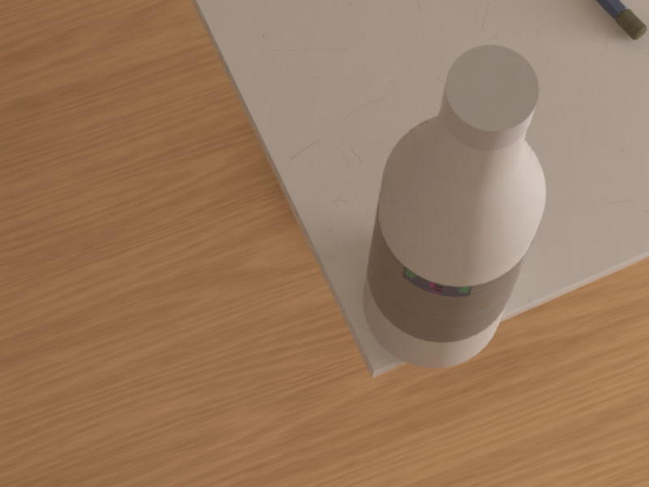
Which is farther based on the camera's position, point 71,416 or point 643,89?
point 71,416

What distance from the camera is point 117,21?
1039mm

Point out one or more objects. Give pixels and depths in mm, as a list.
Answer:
- bottle (457,214): 694 mm

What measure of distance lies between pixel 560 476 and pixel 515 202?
0.303 m

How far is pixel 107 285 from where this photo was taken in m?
0.993

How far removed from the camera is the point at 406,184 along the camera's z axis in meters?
0.706

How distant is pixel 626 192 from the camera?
34.47 inches

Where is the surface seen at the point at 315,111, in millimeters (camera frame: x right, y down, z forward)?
(-4, -58, 883)

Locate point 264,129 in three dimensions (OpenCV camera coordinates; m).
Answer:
(-0.026, -0.050, 0.880)

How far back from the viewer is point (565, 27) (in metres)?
0.900

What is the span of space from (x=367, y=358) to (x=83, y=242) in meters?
0.212

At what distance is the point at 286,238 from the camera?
1004 mm

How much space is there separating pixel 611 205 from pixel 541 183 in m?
0.161

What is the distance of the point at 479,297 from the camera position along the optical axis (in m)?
0.755

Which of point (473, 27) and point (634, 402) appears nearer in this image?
point (473, 27)

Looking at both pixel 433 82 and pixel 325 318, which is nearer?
pixel 433 82

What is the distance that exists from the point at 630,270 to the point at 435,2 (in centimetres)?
19.0

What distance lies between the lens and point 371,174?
874 mm
